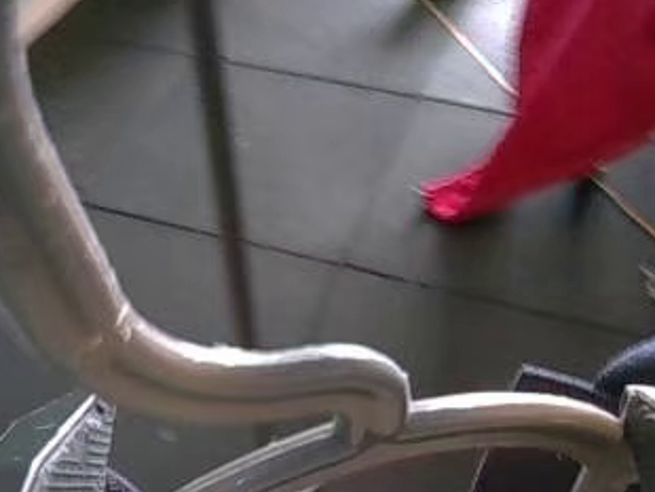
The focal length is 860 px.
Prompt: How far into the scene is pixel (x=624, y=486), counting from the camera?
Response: About 0.108 meters

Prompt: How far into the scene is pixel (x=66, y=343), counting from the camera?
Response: About 0.068 meters

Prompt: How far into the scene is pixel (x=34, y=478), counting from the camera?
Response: About 0.081 meters

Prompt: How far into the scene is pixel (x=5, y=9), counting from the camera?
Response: About 0.072 meters

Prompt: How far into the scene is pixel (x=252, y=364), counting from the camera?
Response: About 0.081 meters

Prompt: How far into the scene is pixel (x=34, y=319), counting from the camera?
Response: About 0.068 meters

